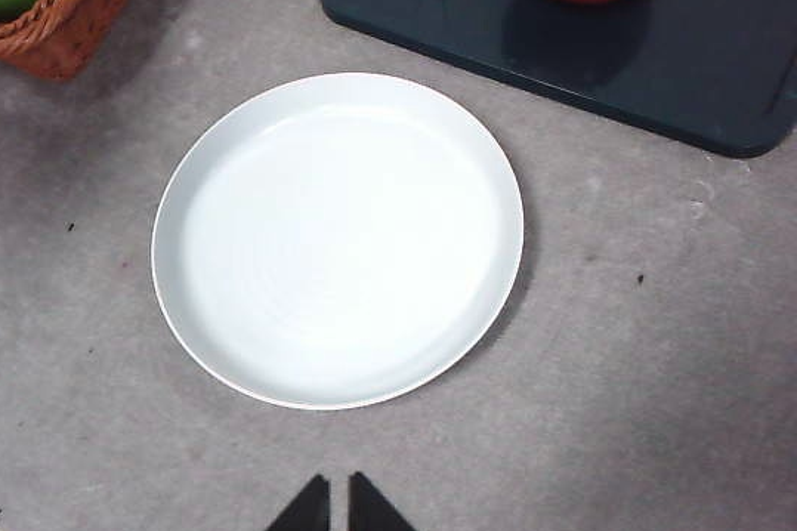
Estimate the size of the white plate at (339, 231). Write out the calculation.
Actual size ≈ 18.5 cm
Edge pixels: (153, 241), (521, 241)
Size in pixels = 521 − 153 = 368 px
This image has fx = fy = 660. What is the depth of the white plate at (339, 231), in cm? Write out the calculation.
Distance from the camera = focal length × actual size / size in pixels = 660 × 18.5 / 368 = 33.2 cm
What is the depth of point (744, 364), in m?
0.298
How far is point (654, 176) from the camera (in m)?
0.334
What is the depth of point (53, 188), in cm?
38.9
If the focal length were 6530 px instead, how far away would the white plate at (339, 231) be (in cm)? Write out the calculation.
Distance from the camera = focal length × actual size / size in pixels = 6530 × 18.5 / 368 = 328.3 cm
